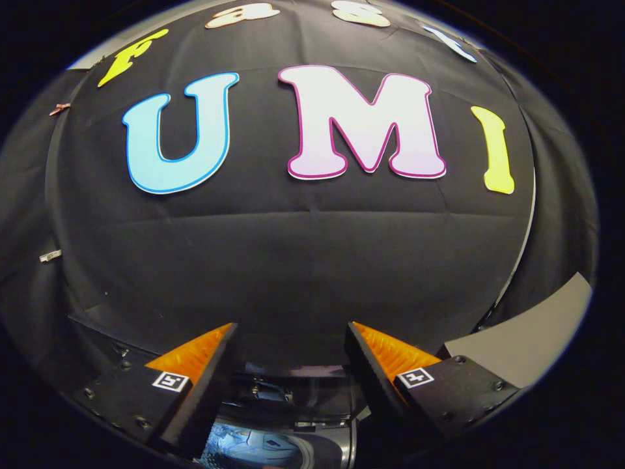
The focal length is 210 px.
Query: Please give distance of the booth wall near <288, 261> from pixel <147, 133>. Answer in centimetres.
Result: The vector from the booth wall near <288, 261> to pixel <147, 133> has a length of 48.7 cm.
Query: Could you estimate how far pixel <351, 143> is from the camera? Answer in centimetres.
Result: The range from the camera to pixel <351, 143> is 37.8 cm.
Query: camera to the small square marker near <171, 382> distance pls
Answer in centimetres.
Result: The small square marker near <171, 382> sits 5.2 cm from the camera.
